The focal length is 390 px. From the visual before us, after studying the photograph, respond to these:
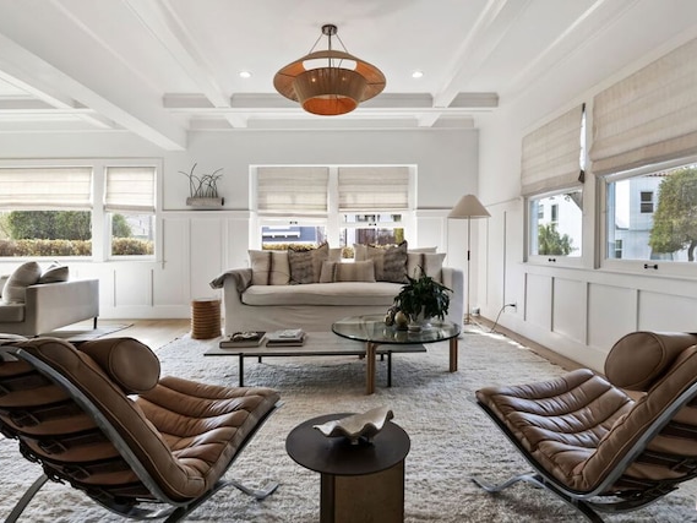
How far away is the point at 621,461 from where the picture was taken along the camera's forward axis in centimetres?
103

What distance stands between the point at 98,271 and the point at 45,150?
70.0 inches

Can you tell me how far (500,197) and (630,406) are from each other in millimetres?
3619

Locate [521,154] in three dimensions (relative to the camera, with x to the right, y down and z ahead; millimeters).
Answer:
(1900, -1171, 4200)

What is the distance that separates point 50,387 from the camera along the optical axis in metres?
0.96

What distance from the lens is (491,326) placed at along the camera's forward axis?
4641 millimetres

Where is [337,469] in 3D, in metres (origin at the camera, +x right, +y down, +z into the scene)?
(-0.03, 0.58, 1.08)

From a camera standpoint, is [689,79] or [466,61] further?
[466,61]

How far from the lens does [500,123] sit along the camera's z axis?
4744mm

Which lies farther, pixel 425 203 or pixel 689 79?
pixel 425 203

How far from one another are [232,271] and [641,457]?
3.61m

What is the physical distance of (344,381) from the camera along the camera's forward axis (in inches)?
112

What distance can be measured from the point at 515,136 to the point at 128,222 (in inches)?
203

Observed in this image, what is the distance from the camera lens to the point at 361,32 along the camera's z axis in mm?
3166

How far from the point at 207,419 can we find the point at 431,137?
4.84 meters

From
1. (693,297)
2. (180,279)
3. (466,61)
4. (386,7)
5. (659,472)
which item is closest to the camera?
(659,472)

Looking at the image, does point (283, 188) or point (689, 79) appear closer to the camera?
point (689, 79)

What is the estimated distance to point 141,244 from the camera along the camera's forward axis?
218 inches

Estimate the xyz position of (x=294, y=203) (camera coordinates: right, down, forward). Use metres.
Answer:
(-0.76, -0.82, 5.59)

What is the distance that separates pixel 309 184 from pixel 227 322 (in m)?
2.42

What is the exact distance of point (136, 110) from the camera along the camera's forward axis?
13.4ft

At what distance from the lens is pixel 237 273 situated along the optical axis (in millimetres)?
3990

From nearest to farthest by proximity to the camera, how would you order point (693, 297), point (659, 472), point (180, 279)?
point (659, 472), point (693, 297), point (180, 279)
